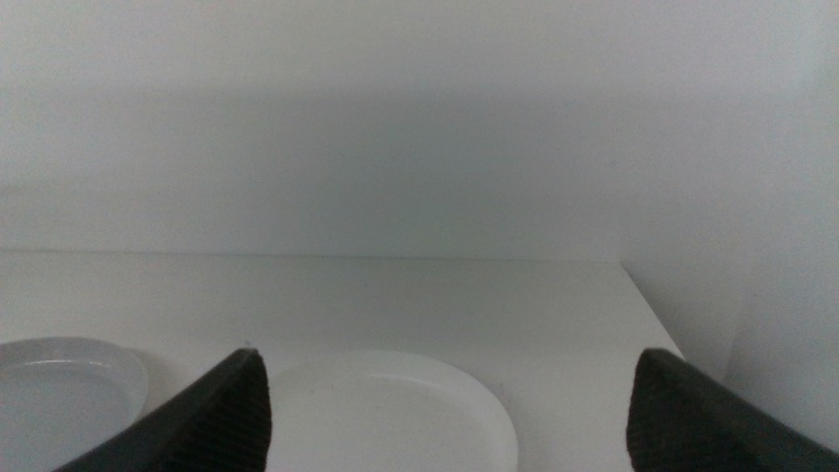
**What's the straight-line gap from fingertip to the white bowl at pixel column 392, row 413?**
31.4 cm.

